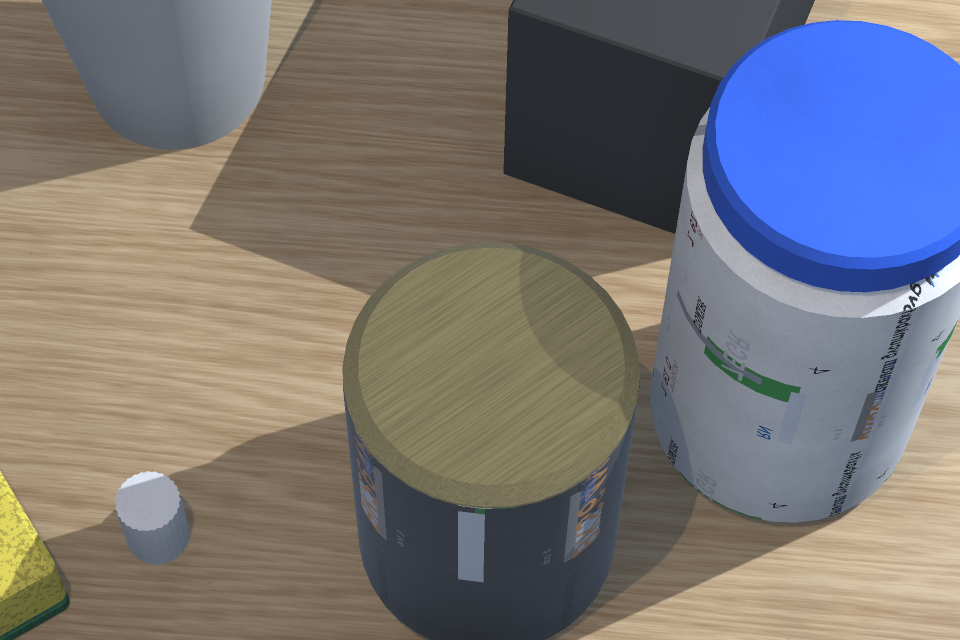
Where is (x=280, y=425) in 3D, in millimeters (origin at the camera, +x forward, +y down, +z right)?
(667, 31, -59)

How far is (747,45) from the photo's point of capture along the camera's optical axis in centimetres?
62.6

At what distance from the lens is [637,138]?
0.661 metres

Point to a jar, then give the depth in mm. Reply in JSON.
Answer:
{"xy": [811, 270], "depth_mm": 528}

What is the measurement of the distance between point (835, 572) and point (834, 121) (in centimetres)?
16.1

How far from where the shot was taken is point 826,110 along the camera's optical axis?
54.2 cm

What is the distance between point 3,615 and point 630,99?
0.751 ft

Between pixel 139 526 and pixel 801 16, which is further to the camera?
pixel 801 16

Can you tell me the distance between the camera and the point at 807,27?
553 millimetres

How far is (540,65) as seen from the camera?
25.56 inches

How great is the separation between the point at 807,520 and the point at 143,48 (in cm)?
23.6

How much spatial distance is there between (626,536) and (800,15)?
0.180 metres

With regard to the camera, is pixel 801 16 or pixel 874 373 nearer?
pixel 874 373

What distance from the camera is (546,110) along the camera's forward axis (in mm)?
668

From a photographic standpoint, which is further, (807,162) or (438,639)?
(438,639)

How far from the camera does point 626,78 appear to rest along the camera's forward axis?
638mm

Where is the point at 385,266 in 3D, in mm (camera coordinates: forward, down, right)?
(693, -17, -29)

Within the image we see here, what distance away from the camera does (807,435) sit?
23.44 inches
